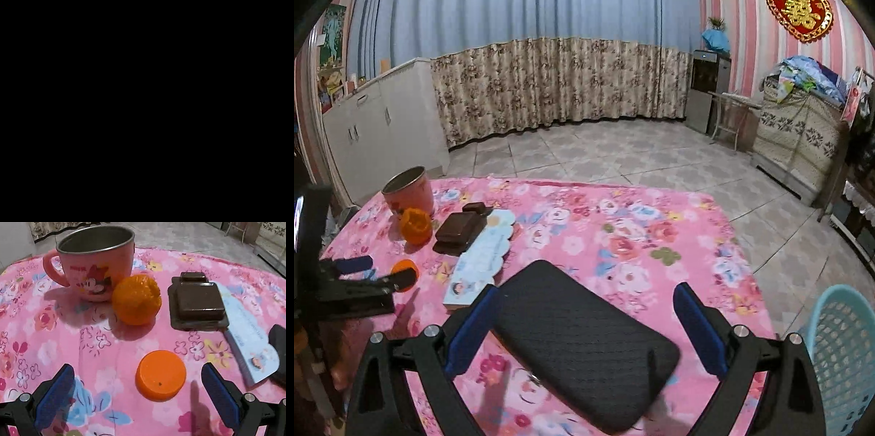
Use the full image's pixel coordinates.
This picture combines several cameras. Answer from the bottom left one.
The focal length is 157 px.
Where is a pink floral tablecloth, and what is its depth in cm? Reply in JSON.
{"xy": [10, 337], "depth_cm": 13.9}
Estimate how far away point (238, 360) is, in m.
0.127
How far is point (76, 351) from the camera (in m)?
0.135
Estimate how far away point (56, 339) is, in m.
0.141
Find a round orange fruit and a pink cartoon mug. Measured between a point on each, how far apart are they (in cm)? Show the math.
Round orange fruit: at (136, 300), depth ≈ 12.3 cm
Pink cartoon mug: at (96, 261), depth ≈ 11.8 cm
Difference in the image plane ≈ 4.5 cm
Depth difference = 12.3 - 11.8 = 0.5 cm
Straight-line distance = sqrt(difference in the image plane^2 + depth difference^2) = sqrt(4.5^2 + 0.5^2) = 4.5 cm
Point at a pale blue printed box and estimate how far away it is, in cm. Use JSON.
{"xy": [245, 337], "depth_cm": 13.3}
